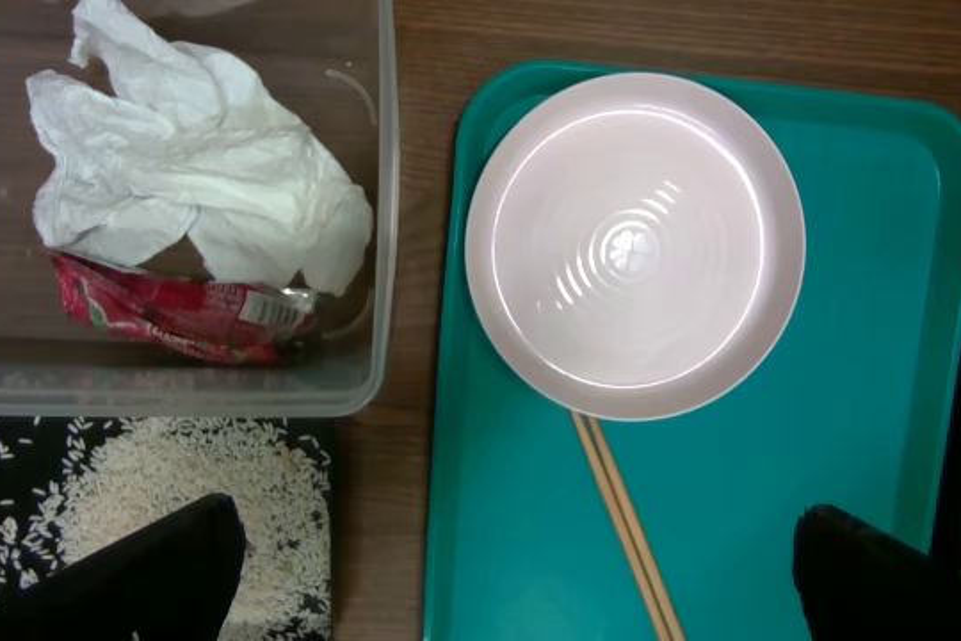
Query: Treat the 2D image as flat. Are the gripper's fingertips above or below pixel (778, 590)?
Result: above
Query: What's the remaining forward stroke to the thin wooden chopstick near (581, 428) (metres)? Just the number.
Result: 0.206
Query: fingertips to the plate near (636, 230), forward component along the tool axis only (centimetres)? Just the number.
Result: 24.6
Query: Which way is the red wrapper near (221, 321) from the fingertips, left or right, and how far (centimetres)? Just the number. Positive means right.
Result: -15.7
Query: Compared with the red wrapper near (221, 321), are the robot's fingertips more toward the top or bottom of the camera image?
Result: bottom
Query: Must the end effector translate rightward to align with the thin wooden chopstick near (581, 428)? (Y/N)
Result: Y
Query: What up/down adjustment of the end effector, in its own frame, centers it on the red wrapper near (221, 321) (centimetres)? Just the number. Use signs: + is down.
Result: 6.0
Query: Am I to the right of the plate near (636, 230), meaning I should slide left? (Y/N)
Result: N
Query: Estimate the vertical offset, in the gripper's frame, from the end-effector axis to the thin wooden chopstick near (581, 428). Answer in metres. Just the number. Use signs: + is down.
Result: 0.132
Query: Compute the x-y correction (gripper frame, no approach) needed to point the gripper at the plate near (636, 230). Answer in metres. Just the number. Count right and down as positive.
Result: 0.065, 0.025
